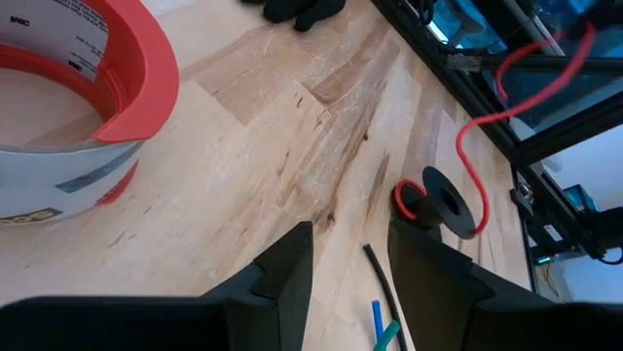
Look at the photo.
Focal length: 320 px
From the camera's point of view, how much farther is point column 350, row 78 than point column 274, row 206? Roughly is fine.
Approx. 13 cm
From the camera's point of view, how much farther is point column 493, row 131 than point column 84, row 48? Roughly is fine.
Approx. 40 cm
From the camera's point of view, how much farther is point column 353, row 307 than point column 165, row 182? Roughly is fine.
Approx. 4 cm
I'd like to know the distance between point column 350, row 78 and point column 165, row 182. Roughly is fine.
Approx. 23 cm
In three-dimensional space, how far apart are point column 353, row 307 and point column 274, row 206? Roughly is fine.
Approx. 8 cm
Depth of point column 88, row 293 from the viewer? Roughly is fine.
Approx. 12 cm
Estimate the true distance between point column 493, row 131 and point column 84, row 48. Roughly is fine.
Approx. 57 cm
